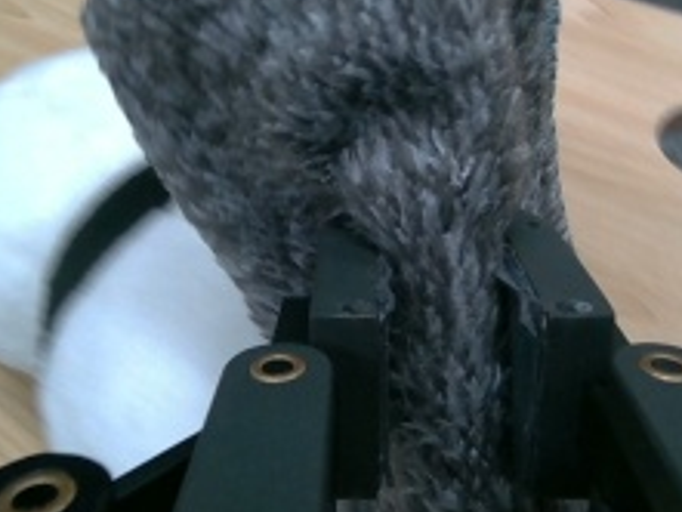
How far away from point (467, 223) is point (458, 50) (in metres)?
0.022

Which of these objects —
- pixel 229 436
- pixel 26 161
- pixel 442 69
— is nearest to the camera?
pixel 229 436

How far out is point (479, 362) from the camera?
0.276 ft

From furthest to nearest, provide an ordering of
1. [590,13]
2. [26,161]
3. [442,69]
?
[590,13] > [26,161] > [442,69]

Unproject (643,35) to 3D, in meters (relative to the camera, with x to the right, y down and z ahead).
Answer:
(0.171, -0.124, 0.362)

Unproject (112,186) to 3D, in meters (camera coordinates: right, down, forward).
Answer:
(-0.072, -0.022, 0.215)

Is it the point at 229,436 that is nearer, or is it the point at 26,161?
the point at 229,436

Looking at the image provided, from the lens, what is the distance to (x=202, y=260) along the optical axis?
18.2 centimetres

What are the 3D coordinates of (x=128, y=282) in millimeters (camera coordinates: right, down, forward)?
(-57, 7, 186)

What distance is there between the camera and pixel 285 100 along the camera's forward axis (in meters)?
0.088

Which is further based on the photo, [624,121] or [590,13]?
[590,13]

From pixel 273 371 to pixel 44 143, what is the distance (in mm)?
190

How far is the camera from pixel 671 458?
2.23 inches

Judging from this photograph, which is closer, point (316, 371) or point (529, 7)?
point (316, 371)

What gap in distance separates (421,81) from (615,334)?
39 mm

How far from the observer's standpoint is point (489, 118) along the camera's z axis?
8.5 centimetres

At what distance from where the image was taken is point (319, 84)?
0.281 ft

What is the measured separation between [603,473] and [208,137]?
2.58 inches

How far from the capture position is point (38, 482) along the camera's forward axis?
0.061 metres

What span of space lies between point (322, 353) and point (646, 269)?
0.816ft

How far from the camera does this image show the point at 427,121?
8.5 centimetres

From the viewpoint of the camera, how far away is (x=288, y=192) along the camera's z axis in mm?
95

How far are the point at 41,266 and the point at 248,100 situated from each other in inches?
6.05
